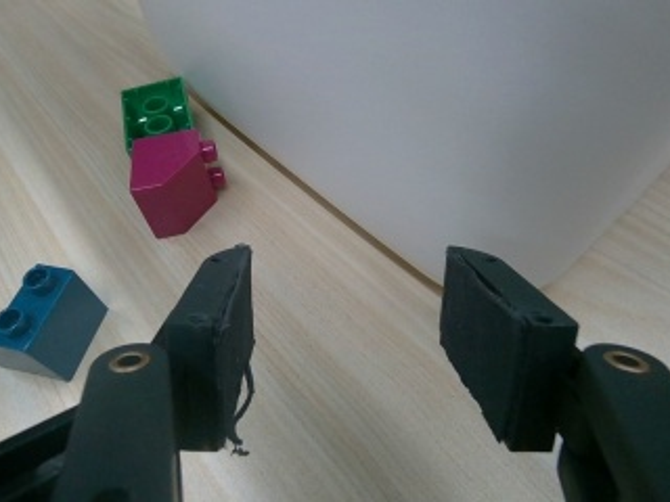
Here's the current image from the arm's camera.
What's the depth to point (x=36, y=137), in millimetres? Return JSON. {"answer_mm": 241}
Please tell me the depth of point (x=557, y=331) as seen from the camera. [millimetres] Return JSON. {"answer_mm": 71}
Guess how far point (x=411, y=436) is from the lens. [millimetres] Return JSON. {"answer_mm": 149}
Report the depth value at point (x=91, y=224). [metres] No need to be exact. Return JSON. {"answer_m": 0.20}
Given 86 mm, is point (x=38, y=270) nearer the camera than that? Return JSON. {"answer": false}
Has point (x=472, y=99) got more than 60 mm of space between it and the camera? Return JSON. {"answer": true}
